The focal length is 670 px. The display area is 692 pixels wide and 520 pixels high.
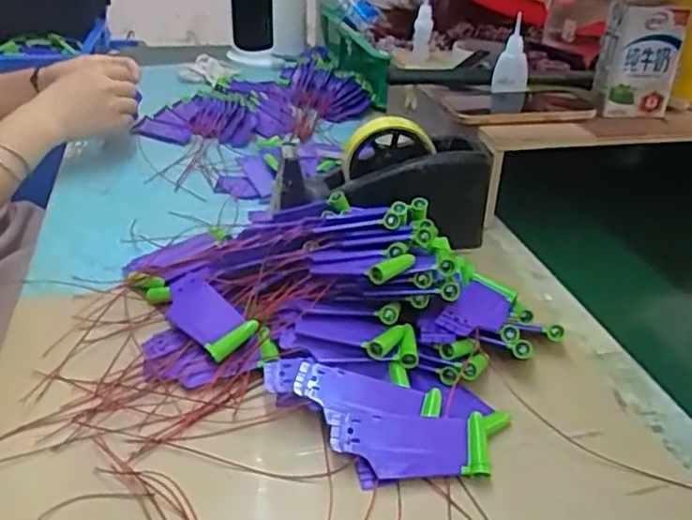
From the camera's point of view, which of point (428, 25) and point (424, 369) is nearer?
point (424, 369)

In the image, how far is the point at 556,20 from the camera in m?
0.926

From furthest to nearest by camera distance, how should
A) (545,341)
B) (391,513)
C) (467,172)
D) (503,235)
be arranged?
(503,235) → (467,172) → (545,341) → (391,513)

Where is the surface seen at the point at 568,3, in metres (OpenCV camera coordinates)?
(0.297, -0.342, 0.893)

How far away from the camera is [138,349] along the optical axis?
0.466 m

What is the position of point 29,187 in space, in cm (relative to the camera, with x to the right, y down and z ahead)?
(-46.6, -10.7, 98.5)

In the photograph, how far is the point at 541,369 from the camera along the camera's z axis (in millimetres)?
470

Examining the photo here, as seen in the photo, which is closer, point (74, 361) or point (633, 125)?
point (74, 361)

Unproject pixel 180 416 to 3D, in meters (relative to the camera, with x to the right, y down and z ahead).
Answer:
(-0.103, 0.097, 0.418)

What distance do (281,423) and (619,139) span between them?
1.423 feet

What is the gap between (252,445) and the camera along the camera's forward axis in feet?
1.323

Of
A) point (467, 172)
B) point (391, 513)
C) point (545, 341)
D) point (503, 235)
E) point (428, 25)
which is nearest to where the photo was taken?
point (391, 513)

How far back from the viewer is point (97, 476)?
1.248 feet

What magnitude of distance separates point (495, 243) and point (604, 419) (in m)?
0.231

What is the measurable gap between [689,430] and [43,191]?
0.903m

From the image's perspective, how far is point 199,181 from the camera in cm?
72.5

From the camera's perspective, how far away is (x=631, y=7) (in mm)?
636

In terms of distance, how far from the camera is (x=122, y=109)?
73.0 cm

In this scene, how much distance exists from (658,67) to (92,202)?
0.589 metres

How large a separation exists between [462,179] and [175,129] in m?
0.420

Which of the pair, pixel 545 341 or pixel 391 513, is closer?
pixel 391 513

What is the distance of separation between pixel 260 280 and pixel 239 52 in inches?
30.11

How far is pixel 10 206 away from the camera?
94.0 cm
